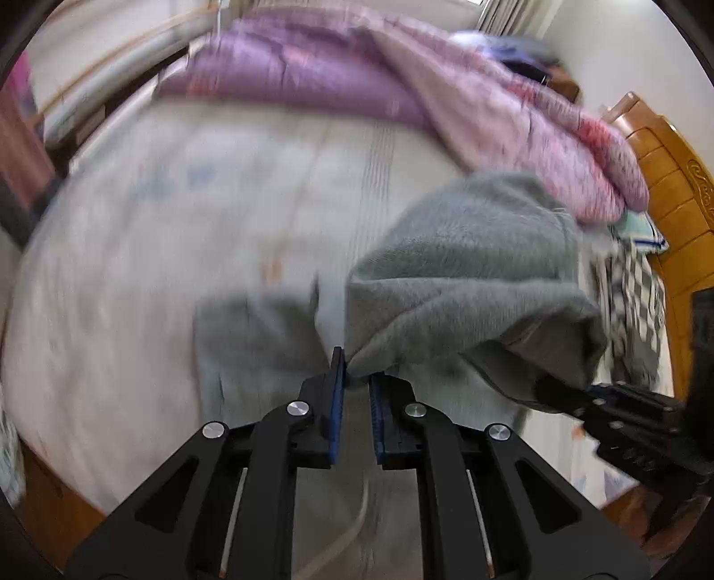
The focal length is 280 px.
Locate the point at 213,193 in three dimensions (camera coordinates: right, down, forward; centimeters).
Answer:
(-26.7, -18.1, 43.6)

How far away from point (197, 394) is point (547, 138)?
0.975 m

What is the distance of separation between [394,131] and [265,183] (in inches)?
14.11

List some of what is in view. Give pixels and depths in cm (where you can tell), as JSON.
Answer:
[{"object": "bed", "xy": [156, 222], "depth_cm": 38.9}, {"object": "grey hoodie", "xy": [469, 267]}]

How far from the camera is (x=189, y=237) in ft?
1.296

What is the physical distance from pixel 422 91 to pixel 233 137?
47.7 centimetres

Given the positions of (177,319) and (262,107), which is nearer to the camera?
(177,319)

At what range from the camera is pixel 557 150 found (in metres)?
0.555

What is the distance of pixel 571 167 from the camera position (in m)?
0.552

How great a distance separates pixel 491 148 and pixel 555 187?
0.698ft

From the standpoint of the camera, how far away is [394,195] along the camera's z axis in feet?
1.640

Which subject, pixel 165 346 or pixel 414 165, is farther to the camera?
pixel 414 165

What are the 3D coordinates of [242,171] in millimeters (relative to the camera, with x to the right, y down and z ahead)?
(-225, -236, 468)

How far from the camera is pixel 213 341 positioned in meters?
0.311

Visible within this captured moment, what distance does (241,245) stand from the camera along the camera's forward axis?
1.335ft

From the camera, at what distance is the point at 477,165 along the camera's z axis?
56.7cm

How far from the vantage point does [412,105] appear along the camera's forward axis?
577 millimetres

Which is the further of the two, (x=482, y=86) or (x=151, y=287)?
(x=482, y=86)
